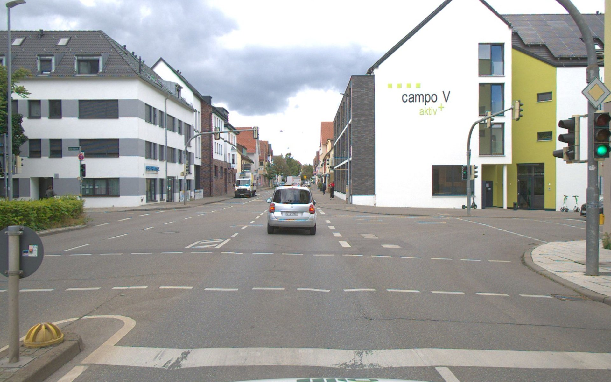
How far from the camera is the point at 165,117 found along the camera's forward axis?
1777 inches

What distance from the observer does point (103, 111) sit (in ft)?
125

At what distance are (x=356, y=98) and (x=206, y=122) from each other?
26738 millimetres

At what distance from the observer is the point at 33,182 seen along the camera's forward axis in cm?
3829

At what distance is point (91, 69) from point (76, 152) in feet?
19.9

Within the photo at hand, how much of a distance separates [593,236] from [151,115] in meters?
33.3

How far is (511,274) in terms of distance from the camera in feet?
32.9

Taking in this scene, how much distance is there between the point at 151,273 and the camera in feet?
30.4

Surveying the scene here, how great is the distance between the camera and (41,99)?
3753 cm

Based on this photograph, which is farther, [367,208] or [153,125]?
[153,125]

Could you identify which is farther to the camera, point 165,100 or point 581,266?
point 165,100

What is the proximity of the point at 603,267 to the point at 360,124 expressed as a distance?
29.4 metres

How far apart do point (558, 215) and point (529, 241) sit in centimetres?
1648

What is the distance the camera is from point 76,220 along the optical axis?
23144 millimetres

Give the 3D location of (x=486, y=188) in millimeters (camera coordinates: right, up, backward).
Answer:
(13520, -20, -39515)

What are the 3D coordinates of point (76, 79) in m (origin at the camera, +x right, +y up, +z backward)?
(-17.27, 7.59, -37.88)

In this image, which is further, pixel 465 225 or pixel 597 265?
pixel 465 225

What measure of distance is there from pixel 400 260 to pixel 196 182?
51.7 m

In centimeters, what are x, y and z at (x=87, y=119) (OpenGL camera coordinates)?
(-1650, 482, -3806)

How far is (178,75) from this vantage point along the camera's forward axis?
193ft

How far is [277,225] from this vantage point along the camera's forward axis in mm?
16631

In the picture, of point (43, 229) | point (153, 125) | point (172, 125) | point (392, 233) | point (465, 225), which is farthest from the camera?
point (172, 125)

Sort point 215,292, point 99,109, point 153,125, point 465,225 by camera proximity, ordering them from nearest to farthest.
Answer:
point 215,292 < point 465,225 < point 99,109 < point 153,125
